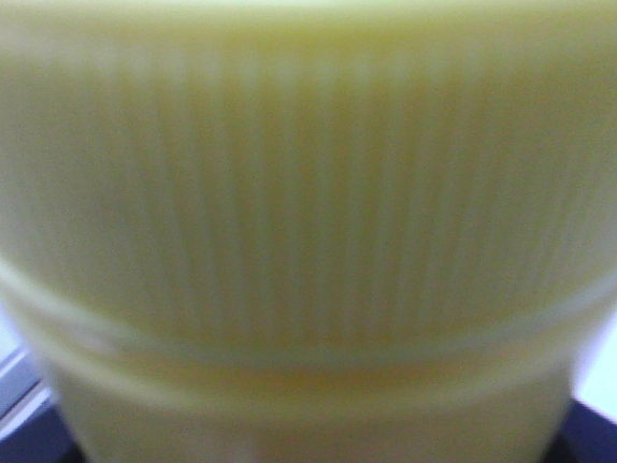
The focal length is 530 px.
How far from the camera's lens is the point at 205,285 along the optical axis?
0.199 feet

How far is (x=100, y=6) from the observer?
0.066m

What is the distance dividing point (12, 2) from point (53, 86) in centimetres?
1.6

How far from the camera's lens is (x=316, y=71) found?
0.061 metres

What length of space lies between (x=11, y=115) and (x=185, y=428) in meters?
0.048

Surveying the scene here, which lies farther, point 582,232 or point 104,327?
point 582,232

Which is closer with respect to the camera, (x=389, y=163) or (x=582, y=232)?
(x=389, y=163)

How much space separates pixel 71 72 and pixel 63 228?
0.019 m

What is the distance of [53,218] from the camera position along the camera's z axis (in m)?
0.066

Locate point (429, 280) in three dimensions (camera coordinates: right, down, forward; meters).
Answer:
(0.015, 0.006, 0.067)

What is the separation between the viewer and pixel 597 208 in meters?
0.087

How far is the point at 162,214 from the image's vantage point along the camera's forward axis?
0.060 meters

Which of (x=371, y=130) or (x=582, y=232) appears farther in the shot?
(x=582, y=232)

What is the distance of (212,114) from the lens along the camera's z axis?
60 millimetres

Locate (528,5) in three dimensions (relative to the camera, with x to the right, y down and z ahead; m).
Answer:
(0.030, -0.031, 0.073)

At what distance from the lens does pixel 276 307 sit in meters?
0.061

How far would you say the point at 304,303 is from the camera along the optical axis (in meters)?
0.061

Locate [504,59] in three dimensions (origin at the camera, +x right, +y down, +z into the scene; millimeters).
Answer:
(25, -22, 68)

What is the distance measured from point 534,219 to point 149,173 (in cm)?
5.3

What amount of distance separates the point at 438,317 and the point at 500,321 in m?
0.014
